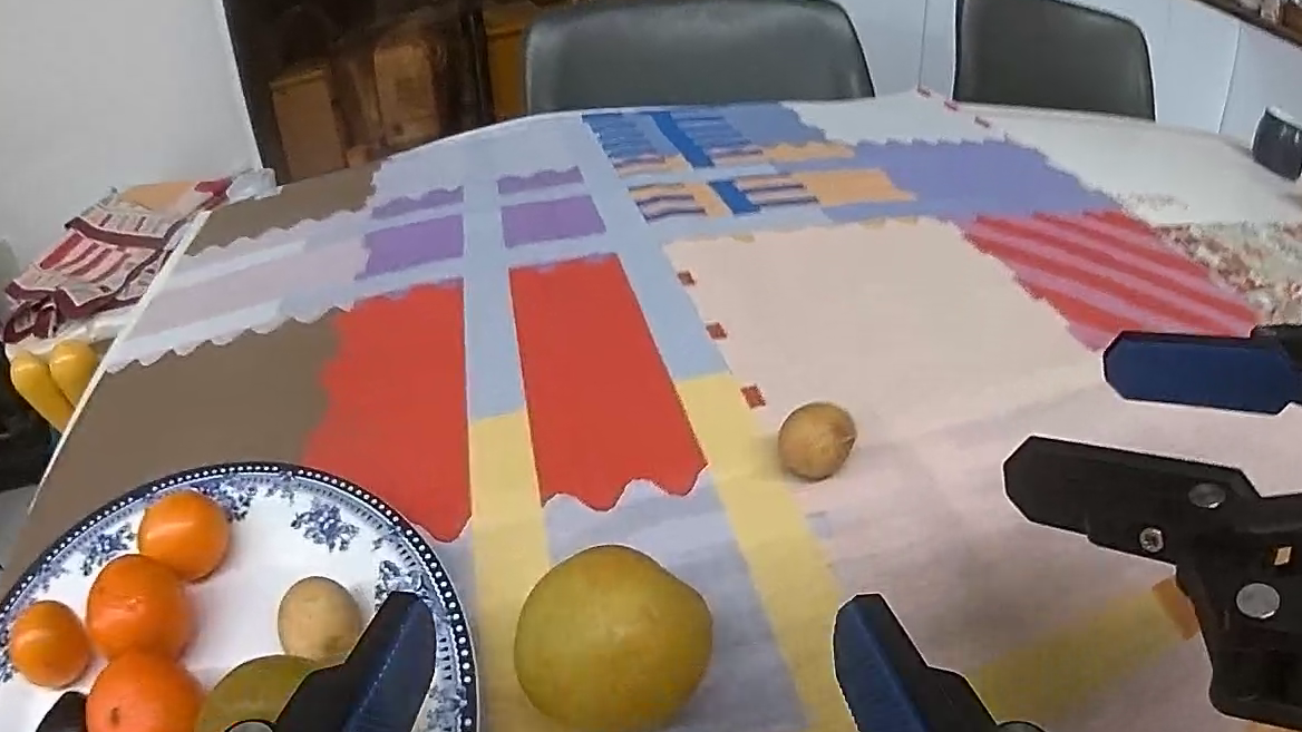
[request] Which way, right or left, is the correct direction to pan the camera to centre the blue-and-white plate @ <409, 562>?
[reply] Left
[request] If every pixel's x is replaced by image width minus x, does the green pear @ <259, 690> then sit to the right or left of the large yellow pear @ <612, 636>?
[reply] Right
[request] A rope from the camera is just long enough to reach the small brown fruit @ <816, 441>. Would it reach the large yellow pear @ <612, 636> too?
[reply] Yes
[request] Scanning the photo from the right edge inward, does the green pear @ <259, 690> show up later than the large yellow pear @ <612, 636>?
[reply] Yes
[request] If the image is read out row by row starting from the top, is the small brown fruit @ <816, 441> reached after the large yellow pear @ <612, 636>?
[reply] No
